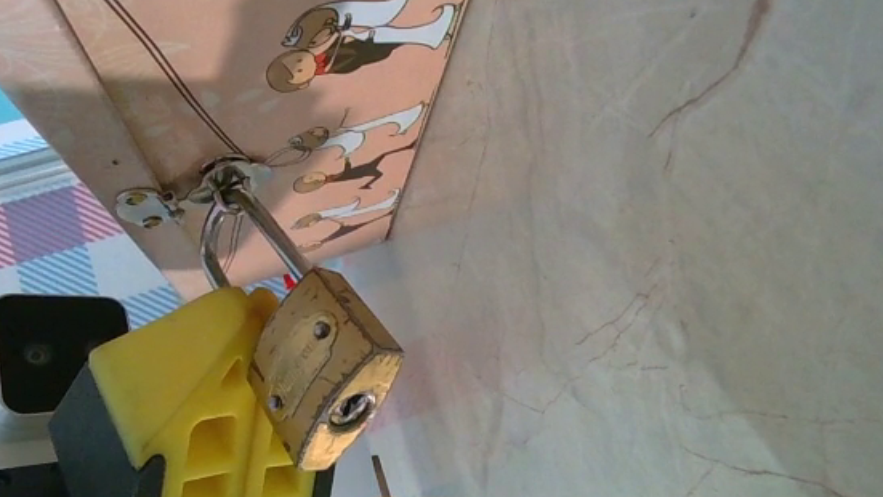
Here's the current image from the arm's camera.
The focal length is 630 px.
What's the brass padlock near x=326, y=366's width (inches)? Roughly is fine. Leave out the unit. 1
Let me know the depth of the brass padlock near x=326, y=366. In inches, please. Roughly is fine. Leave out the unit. 4
